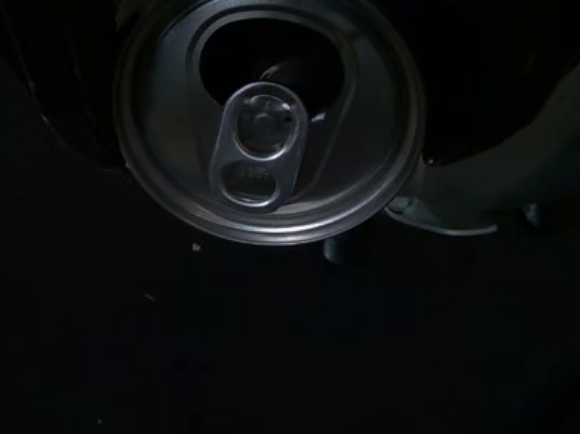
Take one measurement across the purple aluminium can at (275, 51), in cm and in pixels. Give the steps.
Actual span ~ 4.3 cm
Edge pixels: (125, 43), (434, 60)
Apparent span = sqrt((434 - 125)**2 + (60 - 43)**2) = 309 px
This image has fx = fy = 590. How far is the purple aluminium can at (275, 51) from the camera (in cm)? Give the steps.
Distance = focal length * actual span / apparent span = 590 * 4.3 / 309 = 8.2 cm
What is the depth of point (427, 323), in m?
0.61
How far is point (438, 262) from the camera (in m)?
0.61
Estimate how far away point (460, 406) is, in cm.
60.6
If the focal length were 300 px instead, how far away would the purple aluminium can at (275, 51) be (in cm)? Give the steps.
Distance = focal length * actual span / apparent span = 300 * 4.3 / 309 = 4.2 cm
